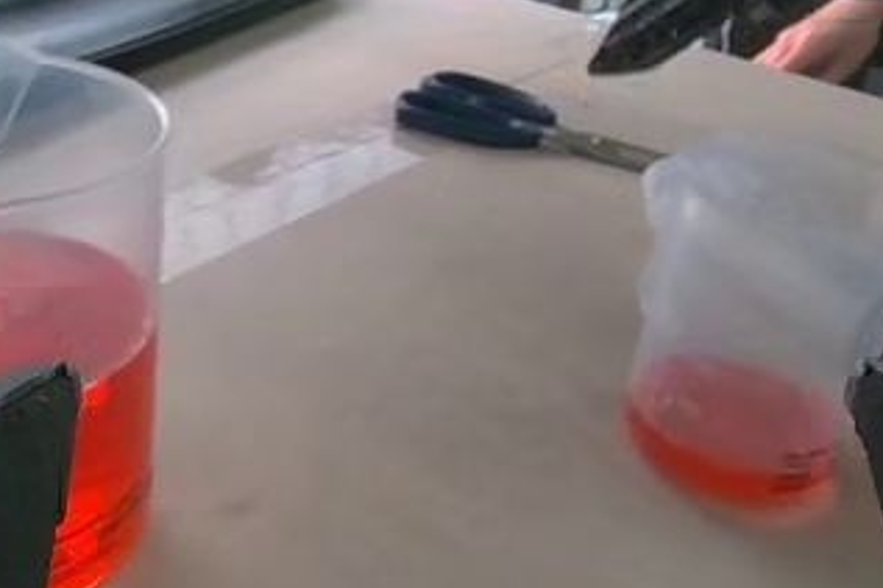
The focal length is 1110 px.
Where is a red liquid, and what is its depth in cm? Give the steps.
Position in the image: (733, 430)
Edge pixels: (627, 397), (833, 466)
Span in the image = sqrt((833 - 627)**2 + (466 - 397)**2) = 217 px
True span ~ 5.8 cm
Depth = focal length * true span / span in the image = 1110 * 5.8 / 217 = 29.7 cm
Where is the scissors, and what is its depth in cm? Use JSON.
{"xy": [460, 107], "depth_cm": 50.2}
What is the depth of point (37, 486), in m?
0.090
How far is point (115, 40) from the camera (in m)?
0.514
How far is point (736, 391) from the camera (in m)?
0.288
